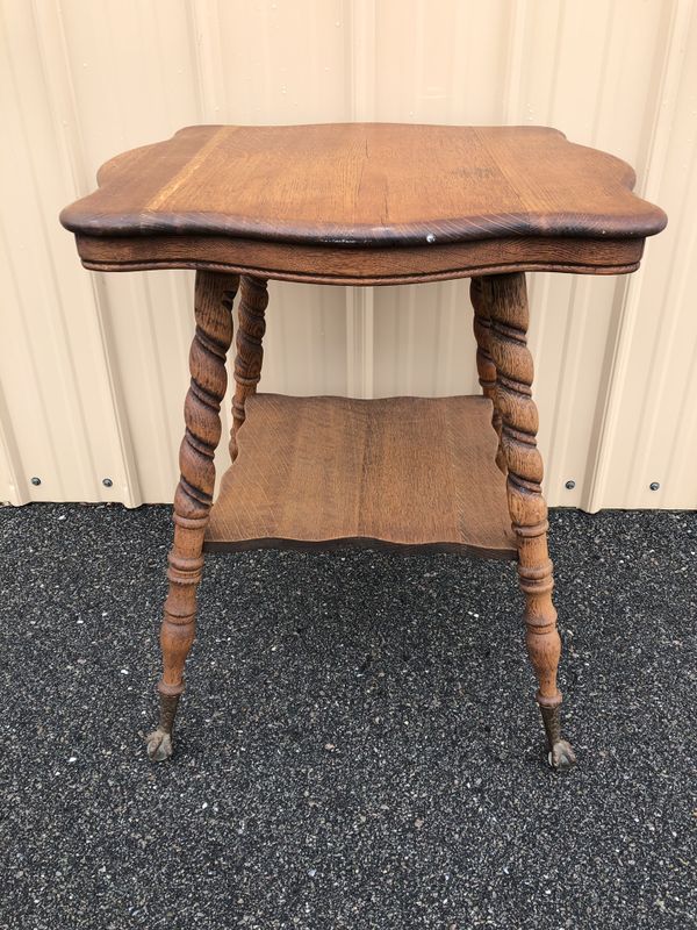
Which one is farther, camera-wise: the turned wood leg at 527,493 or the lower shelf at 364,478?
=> lower shelf
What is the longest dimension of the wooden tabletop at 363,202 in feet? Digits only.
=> 1.9
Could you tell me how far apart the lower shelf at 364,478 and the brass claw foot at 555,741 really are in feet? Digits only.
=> 1.3
